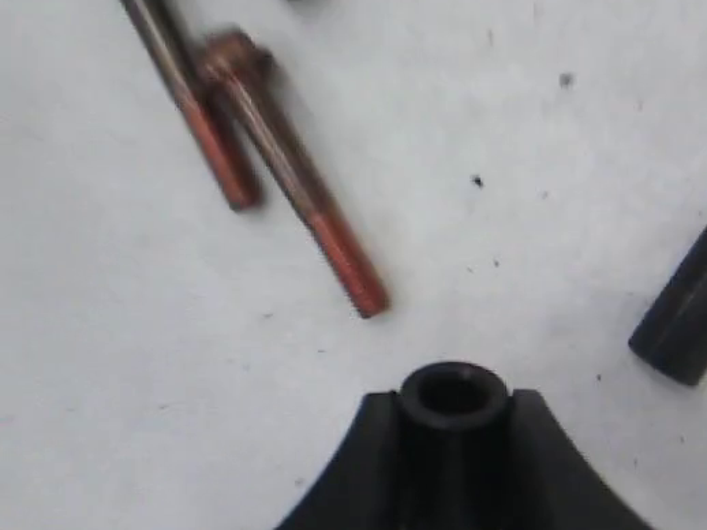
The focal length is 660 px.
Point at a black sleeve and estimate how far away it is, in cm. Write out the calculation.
Pixel: (453, 512)
Edges: (407, 473), (501, 473)
Size in pixels = 501 - 407 = 94 px
Real size ≈ 1.5 cm
Depth = focal length * real size / size in pixels = 660 * 1.5 / 94 = 10.5 cm
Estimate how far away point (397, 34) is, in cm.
17.5
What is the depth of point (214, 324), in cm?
19.9
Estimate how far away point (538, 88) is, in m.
0.171
